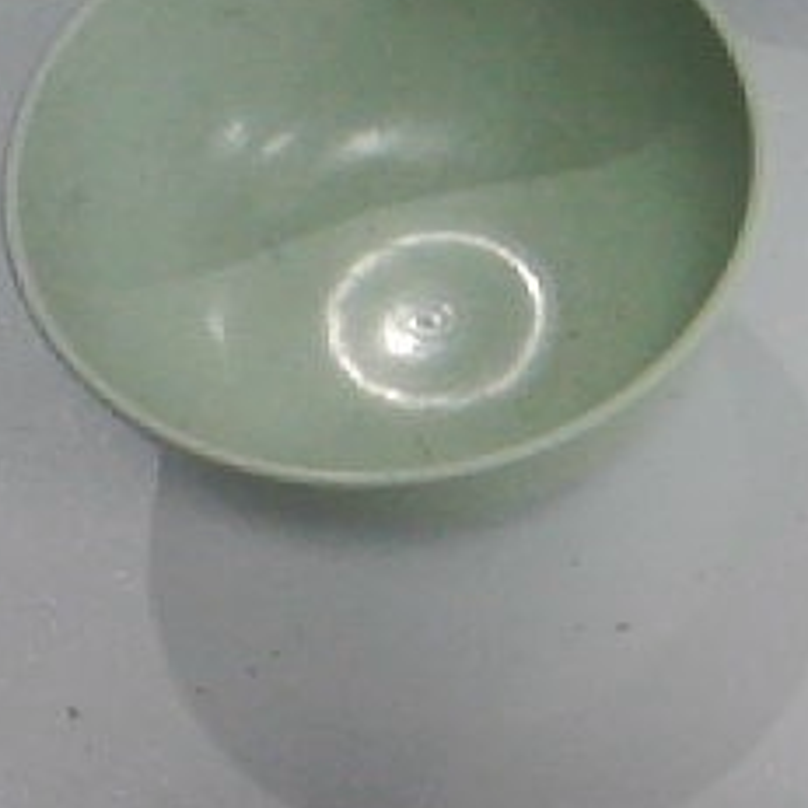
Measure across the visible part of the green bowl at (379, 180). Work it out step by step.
Actual size ≈ 13.4 cm
Edge pixels: (8, 181), (753, 181)
Size in the image = 753 - 8 = 745 px
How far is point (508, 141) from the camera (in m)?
0.376
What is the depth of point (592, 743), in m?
0.324
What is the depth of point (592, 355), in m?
0.361
